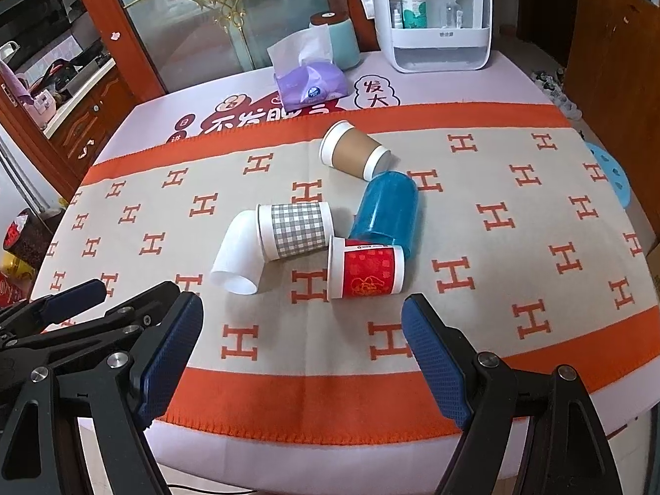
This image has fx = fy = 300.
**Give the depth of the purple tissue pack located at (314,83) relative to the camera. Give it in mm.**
576 mm

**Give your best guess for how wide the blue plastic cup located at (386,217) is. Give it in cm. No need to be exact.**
7 cm

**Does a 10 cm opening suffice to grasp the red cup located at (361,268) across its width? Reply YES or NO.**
YES

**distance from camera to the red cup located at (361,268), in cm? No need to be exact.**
30 cm

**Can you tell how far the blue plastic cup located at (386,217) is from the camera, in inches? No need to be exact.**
13 in

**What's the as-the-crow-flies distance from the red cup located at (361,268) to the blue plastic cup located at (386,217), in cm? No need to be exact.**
7 cm

